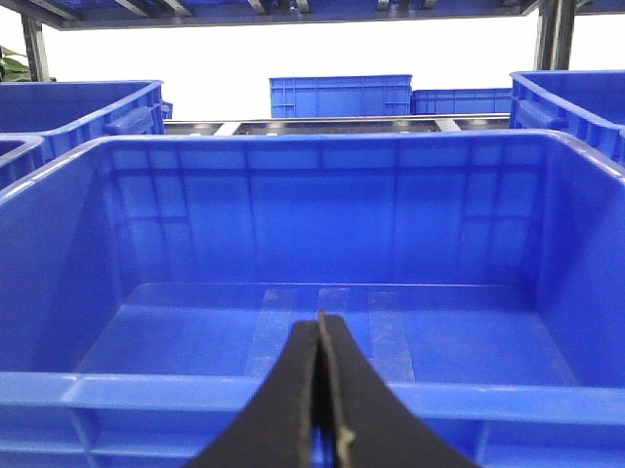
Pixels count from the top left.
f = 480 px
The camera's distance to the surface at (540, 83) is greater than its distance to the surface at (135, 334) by 28.4 centimetres.
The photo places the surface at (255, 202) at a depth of 46.6 centimetres.
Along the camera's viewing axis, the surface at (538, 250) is 44.7 centimetres out.
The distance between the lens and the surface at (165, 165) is 45.7 centimetres.
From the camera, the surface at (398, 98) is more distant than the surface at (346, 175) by 101.7 centimetres.
